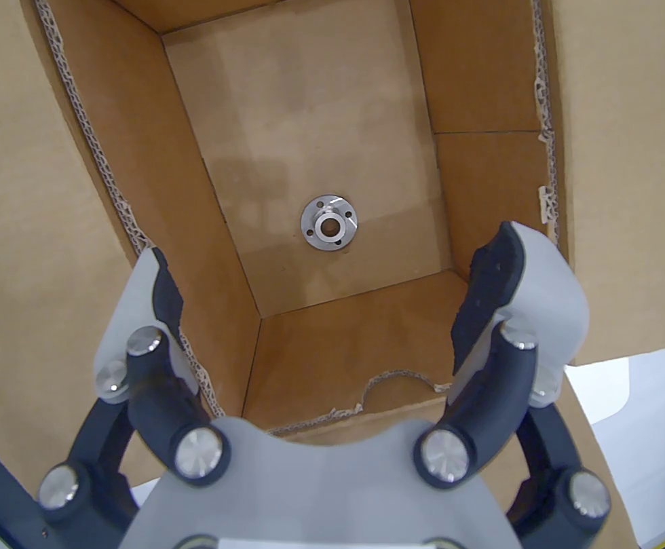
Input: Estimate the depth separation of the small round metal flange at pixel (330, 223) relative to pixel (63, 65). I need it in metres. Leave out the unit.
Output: 0.184
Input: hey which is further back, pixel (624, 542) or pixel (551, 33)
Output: pixel (624, 542)
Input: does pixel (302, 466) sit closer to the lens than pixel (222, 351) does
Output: yes
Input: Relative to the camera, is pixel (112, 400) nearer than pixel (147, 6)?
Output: yes
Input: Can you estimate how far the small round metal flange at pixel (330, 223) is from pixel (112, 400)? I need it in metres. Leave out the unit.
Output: 0.254
